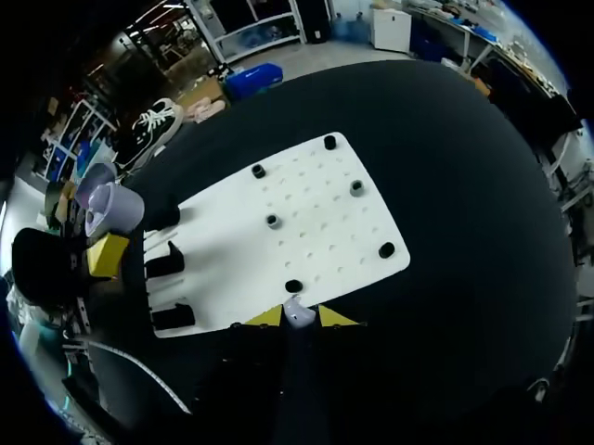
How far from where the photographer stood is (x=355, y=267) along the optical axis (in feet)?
0.504

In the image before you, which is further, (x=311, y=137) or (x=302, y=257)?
(x=311, y=137)

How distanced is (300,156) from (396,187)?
104mm

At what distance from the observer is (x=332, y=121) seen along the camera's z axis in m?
0.212

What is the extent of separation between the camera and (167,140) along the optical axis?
19.32 inches

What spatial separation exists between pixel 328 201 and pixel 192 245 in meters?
0.151

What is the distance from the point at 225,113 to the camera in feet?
0.880

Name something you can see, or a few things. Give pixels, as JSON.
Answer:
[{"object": "small white earbud", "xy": [295, 314]}]

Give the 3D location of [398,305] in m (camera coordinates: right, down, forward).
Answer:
(0.083, 0.062, 0.143)

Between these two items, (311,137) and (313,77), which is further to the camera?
(313,77)

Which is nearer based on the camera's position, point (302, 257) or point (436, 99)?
point (302, 257)

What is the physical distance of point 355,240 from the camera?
0.523 feet

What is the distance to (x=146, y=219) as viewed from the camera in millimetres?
187

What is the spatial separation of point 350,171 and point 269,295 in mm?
136

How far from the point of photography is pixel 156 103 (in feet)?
1.516

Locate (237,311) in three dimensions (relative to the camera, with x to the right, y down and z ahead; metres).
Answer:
(-0.059, 0.073, 0.162)

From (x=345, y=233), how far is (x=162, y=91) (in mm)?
4192

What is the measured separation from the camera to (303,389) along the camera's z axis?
0.138 m
